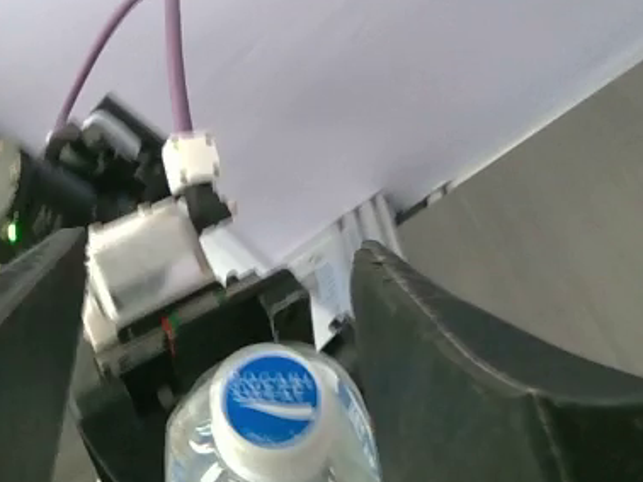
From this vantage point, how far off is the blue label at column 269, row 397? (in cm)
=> 17.1 cm.
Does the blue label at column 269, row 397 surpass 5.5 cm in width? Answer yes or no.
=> No.
